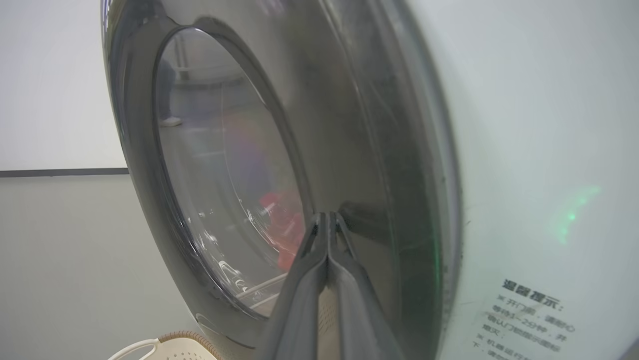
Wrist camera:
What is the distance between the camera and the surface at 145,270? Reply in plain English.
The scene depth at the surface at 145,270 is 74.2 centimeters.

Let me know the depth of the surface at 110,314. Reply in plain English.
From where the picture was taken, the surface at 110,314 is about 60.8 centimeters away.

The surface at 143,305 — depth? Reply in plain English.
From the viewpoint of this photo, the surface at 143,305 is 63.2 centimeters away.

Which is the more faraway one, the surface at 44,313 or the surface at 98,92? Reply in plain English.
Between the surface at 44,313 and the surface at 98,92, the one lying at greater depth is the surface at 98,92.

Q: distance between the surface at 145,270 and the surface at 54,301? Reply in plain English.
The estimated distance from the surface at 54,301 to the surface at 145,270 is 22.2 centimeters.

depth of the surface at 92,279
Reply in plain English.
The surface at 92,279 has a depth from the camera of 68.9 centimeters.

